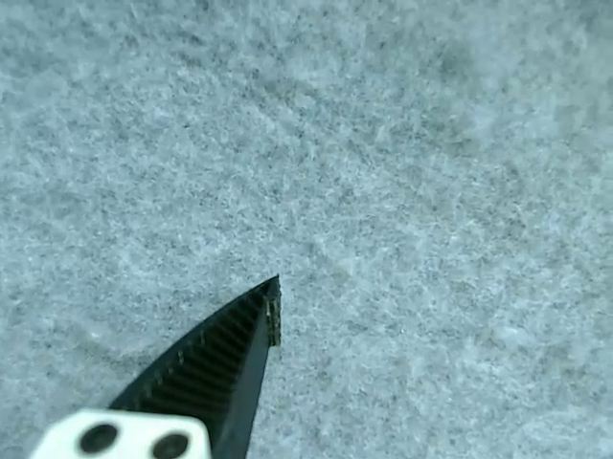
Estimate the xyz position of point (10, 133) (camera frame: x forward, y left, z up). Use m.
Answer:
(0.118, 0.081, 0.026)

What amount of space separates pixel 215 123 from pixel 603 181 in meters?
0.12

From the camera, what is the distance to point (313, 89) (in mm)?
124

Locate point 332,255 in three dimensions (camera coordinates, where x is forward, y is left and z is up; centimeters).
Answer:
(13.5, -0.8, -0.8)

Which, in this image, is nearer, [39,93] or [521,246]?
[39,93]

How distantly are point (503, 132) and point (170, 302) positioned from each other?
114mm

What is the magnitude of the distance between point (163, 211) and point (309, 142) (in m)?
0.05

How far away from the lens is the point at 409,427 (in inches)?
5.99

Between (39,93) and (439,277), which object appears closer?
(39,93)

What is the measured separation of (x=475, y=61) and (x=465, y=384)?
0.11 metres

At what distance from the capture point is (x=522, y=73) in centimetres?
13.0

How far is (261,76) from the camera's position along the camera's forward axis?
0.399ft

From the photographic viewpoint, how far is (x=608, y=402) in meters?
0.16

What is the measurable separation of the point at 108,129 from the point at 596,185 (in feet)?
0.49

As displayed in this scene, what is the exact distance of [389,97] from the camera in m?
0.13

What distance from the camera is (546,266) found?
14.5 cm

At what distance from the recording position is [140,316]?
13.3 centimetres

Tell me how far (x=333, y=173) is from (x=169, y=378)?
0.237 feet

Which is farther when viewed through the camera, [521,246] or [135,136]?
[521,246]

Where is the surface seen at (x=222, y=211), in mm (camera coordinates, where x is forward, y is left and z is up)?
(129, 25, 6)

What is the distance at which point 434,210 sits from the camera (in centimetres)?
13.6
